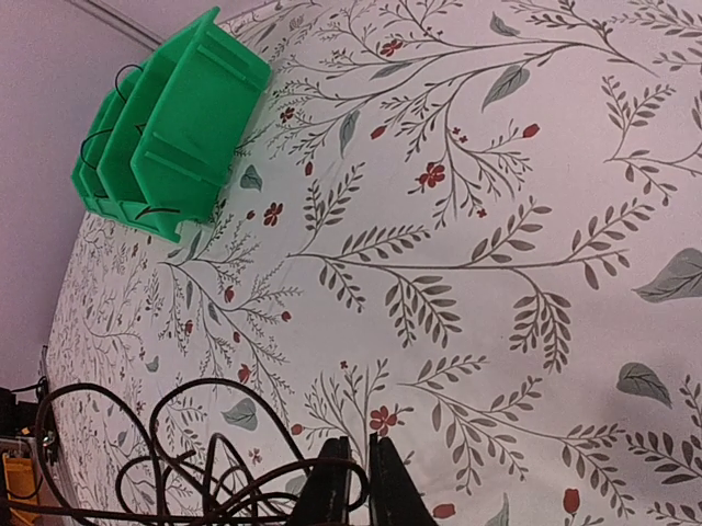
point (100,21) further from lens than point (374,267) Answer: Yes.
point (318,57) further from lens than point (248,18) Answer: No.
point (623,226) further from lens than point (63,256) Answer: No.
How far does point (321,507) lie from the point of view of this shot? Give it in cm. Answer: 6.1 centimeters.
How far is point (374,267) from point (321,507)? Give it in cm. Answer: 12.4 centimeters.
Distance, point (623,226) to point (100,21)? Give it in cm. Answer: 90.0 centimeters.
